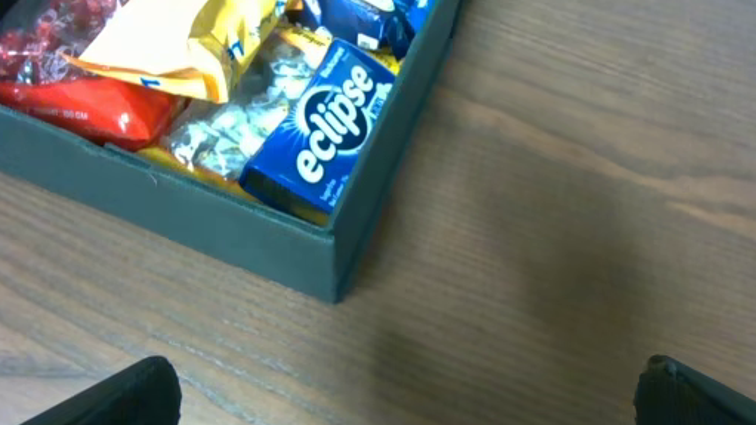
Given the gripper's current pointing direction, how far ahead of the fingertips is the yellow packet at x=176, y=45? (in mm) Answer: About 114 millimeters.
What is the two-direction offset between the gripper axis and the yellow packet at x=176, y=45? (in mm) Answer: Left by 83 millimeters, up by 57 millimeters.
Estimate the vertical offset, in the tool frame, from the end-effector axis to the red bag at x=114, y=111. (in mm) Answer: Up by 32 millimeters.
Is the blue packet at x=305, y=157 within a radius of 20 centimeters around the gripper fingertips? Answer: Yes.
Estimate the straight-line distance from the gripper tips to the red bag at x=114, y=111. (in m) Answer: About 0.163 meters.
